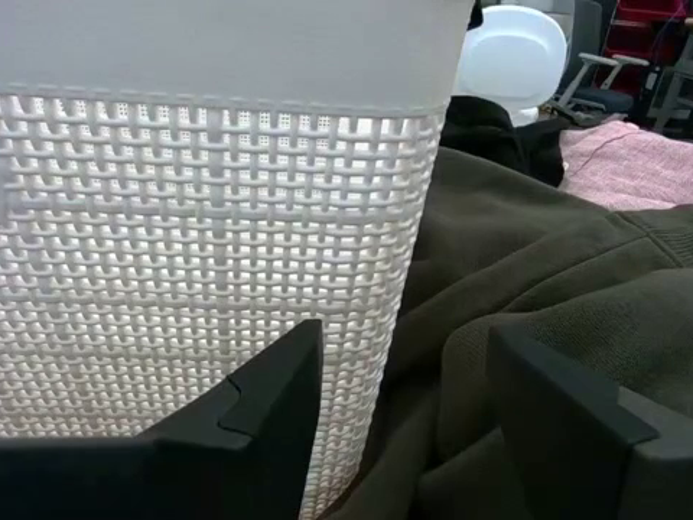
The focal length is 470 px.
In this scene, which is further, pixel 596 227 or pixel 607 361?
pixel 596 227

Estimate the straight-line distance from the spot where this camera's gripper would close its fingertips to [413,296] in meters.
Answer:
0.11

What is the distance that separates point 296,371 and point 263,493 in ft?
0.07

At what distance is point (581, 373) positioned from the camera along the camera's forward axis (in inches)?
3.05

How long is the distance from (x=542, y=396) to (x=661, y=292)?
11.2 cm

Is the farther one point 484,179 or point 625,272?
point 484,179

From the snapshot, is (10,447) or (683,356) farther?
(683,356)

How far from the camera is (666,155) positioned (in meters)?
0.40

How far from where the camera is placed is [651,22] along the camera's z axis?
3.67 meters

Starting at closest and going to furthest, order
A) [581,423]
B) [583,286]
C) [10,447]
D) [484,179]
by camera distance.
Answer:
[10,447], [581,423], [583,286], [484,179]

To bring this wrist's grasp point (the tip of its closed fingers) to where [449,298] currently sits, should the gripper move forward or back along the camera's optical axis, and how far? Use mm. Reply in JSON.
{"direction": "forward", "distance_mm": 94}

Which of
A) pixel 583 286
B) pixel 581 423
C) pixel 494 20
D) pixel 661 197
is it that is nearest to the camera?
pixel 581 423

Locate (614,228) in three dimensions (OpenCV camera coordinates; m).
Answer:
(0.127, -0.015, 0.216)

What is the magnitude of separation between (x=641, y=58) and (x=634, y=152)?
4226 mm

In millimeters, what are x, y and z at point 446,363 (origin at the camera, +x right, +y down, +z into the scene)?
(38, 39, 177)

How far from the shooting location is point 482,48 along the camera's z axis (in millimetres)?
1716

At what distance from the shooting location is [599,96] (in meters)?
3.37

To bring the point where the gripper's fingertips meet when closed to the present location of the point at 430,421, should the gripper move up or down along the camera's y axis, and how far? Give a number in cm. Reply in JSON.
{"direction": "down", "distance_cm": 4.2}

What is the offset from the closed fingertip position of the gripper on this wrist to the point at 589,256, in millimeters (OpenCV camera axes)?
(93, -21, 94)

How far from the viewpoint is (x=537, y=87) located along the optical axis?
5.786 feet

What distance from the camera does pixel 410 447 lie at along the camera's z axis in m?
0.17

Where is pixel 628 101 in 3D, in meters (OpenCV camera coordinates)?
(2.082, -1.165, 3.355)

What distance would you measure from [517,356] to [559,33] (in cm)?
193.3

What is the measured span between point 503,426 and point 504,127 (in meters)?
0.40

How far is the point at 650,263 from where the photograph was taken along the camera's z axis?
20.0cm

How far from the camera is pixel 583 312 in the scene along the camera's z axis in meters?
0.16

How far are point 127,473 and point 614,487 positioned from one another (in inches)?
2.35
